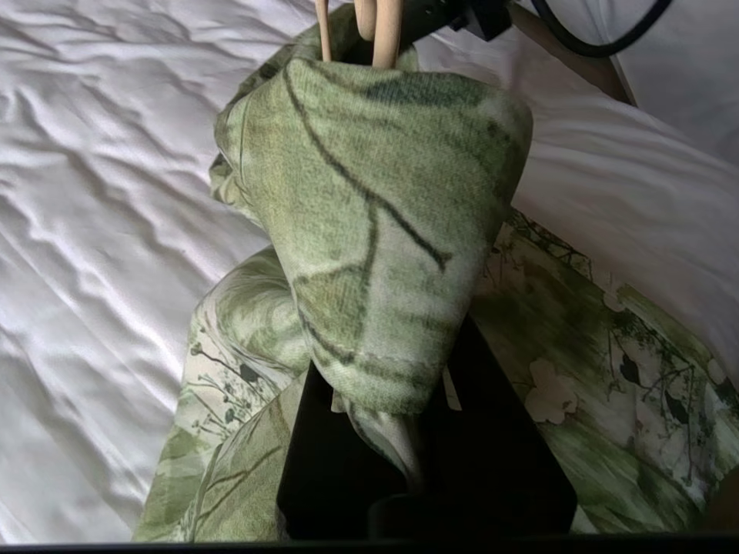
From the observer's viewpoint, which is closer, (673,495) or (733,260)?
(673,495)

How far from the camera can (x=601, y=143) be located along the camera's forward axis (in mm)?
503

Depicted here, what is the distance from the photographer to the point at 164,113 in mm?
438

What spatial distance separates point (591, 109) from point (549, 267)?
0.23 meters

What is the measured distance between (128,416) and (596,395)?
0.32 meters

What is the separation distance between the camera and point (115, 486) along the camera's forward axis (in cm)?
28.1

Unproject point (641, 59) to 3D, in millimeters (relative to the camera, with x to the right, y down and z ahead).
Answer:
(515, -414, 976)

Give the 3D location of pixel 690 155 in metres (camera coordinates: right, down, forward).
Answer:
(0.323, -0.122, 0.520)

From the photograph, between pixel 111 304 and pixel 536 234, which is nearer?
pixel 111 304

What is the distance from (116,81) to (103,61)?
0.105 feet

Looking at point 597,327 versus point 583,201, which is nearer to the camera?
point 597,327

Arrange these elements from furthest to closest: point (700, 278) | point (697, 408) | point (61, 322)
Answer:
1. point (700, 278)
2. point (697, 408)
3. point (61, 322)

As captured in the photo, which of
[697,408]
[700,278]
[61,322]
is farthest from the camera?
[700,278]

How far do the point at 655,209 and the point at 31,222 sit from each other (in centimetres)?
53.1

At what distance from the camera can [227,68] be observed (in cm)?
48.0

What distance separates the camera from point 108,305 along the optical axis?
34.1 cm

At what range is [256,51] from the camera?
19.64 inches

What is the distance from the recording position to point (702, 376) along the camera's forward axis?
1.292ft

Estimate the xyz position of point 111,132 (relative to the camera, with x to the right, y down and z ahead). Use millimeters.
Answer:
(-226, -126, 420)

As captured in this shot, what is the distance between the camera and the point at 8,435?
0.29 meters

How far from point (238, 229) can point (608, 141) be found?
373 millimetres

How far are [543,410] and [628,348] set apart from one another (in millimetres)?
91

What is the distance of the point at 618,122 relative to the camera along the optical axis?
20.88 inches
